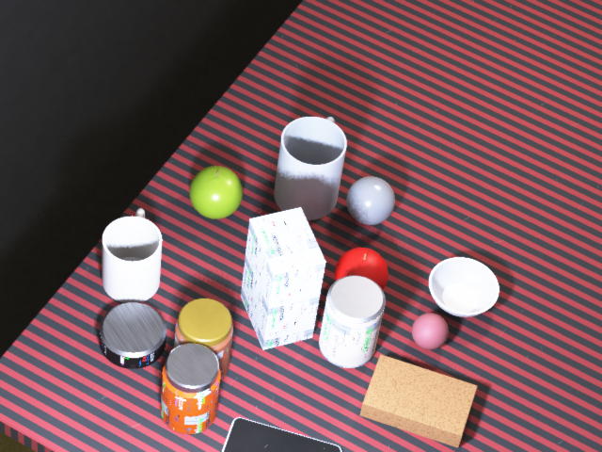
1. Hey, which is nearer the camera, the ball at (371, 201) or the point at (152, 168)? Format: JSON
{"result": "ball at (371, 201)"}
2. how far away is the point at (283, 304) from the can at (352, 321)
Measure in cm. Format: JSON
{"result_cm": 9}
3. Between the point at (259, 150) and the jar at (190, 388), which is nearer the lens? Format: JSON
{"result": "jar at (190, 388)"}
4. What's the camera depth reading for the point at (306, 340)? Measure in cm. Format: JSON
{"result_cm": 226}
5. Find out if the box at (419, 400) is farther than 310cm from the camera
Format: JSON
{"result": false}
6. How far does the point at (418, 323) lie from the point of view of this shot? Measure in cm. Format: JSON
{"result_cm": 224}
7. What's the distance between the jar at (190, 388) and the ball at (371, 201)? Measure in cm. Format: JSON
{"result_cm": 42}
